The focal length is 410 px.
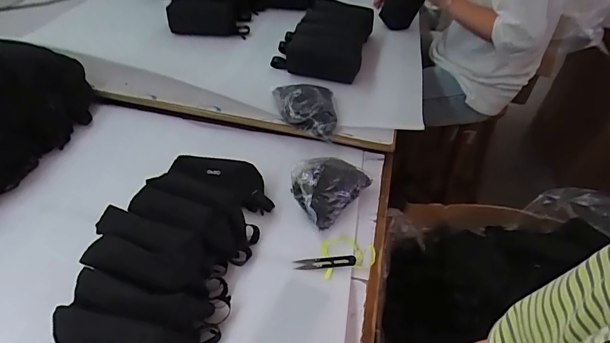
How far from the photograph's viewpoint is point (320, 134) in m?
0.892

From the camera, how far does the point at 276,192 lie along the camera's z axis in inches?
30.82

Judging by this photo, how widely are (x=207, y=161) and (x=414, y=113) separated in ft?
2.623

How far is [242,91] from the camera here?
107.4 cm

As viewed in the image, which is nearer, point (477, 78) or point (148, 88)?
point (148, 88)

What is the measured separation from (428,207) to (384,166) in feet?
0.753

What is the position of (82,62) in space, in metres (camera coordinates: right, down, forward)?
(-0.500, -0.246, 0.920)

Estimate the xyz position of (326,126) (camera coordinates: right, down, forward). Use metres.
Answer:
(0.046, -0.096, 0.877)

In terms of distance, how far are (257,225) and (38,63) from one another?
0.559 meters

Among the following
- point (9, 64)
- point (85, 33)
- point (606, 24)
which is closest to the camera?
point (9, 64)

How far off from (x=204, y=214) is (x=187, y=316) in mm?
159

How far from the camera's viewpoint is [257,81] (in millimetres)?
1031

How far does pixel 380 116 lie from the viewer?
139.3 centimetres

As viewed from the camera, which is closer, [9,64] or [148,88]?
[9,64]

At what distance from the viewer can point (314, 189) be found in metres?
0.729

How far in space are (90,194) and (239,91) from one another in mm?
473

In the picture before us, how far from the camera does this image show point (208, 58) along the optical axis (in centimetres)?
106.5

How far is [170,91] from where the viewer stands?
3.092 feet

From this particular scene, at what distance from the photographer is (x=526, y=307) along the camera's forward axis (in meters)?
0.328

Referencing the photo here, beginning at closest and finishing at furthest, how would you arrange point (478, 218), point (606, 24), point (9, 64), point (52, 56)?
point (9, 64) < point (52, 56) < point (478, 218) < point (606, 24)

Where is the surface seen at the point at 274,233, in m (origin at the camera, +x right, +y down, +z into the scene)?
(-0.055, 0.110, 0.722)

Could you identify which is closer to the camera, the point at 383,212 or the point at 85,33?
the point at 383,212

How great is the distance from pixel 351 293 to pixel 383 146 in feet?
1.132
